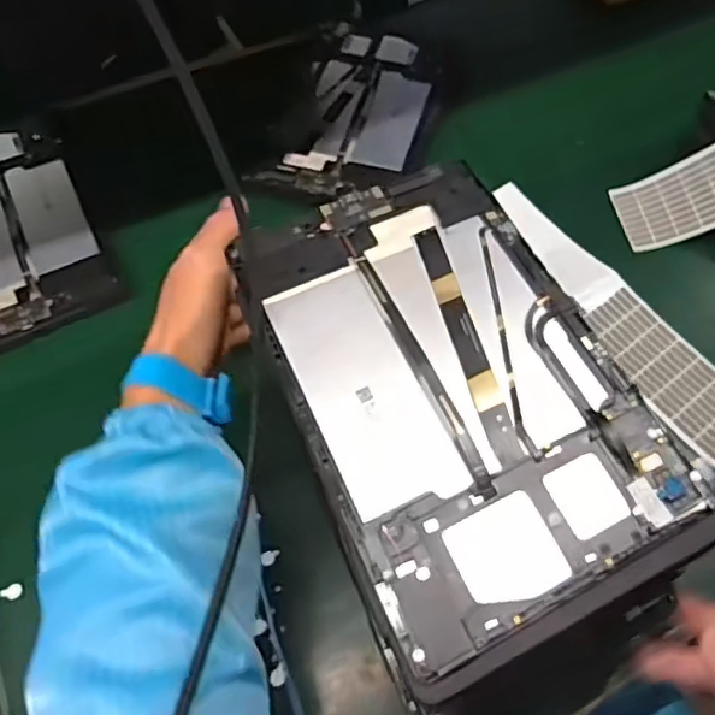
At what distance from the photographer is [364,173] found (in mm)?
621

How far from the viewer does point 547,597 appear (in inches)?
11.08

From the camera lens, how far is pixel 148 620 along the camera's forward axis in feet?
1.04

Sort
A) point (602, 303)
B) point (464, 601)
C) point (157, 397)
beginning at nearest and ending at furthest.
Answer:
1. point (464, 601)
2. point (157, 397)
3. point (602, 303)

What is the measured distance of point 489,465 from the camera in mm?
309

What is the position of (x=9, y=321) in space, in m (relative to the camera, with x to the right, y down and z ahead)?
(-0.268, -0.032, 0.585)

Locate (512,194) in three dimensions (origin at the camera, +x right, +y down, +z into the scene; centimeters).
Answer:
(14.9, -15.4, 61.6)

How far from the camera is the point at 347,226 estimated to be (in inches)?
15.01

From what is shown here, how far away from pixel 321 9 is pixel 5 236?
39.9cm

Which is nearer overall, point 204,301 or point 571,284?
point 204,301

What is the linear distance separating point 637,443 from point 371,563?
13.1 cm

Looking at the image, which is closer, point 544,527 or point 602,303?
point 544,527

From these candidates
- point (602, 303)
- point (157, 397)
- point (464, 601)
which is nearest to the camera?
point (464, 601)

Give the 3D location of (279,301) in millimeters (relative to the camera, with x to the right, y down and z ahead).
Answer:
(-37, -30, 360)

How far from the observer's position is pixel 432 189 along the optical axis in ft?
1.28

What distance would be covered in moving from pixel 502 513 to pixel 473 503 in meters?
0.01

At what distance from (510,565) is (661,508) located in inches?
2.82

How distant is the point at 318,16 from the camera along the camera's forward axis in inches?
29.19

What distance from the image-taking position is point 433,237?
37.6cm

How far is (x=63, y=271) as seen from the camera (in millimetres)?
607

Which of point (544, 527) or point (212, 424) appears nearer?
point (544, 527)

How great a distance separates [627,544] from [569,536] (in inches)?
0.97

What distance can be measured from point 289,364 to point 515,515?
5.15 inches
